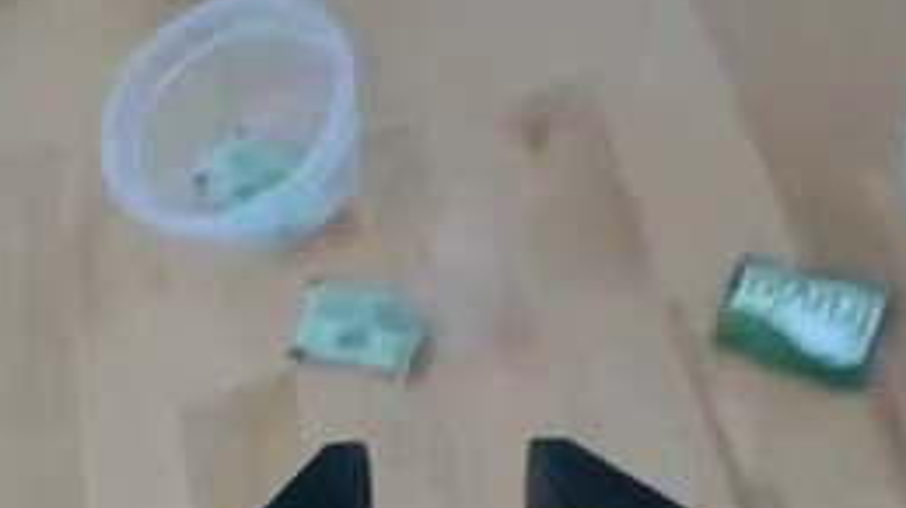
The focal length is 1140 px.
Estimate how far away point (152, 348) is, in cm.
46.6
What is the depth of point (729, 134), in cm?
40.8
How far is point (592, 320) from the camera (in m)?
0.399
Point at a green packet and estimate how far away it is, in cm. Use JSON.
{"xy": [802, 320], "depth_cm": 36.4}
